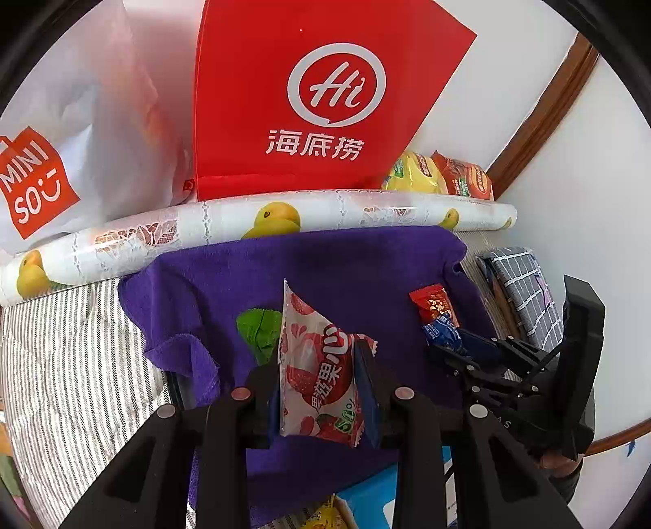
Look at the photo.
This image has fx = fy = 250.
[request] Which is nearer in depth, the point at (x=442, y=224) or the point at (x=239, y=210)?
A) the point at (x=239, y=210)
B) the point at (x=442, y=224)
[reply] A
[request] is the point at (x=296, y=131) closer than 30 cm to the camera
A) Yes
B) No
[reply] A
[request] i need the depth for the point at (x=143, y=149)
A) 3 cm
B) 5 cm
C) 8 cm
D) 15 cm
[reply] D
